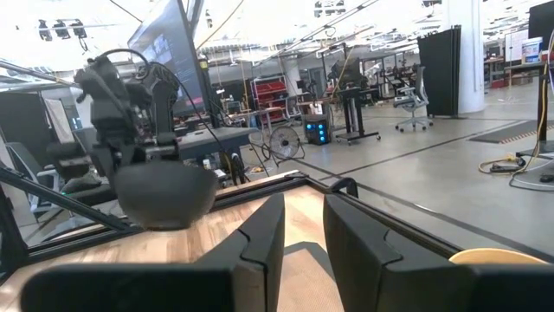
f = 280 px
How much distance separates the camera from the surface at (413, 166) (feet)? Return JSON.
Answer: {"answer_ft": 12}
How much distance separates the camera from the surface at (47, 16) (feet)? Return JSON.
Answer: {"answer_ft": 16}
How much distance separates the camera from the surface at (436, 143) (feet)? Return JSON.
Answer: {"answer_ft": 15}
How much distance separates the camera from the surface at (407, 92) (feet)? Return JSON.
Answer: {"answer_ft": 21}
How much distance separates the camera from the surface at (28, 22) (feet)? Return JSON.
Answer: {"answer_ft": 16}
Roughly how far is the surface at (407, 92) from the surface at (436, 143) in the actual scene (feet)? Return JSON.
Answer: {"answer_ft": 7}
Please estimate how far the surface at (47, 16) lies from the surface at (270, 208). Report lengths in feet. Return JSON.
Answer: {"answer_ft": 22}
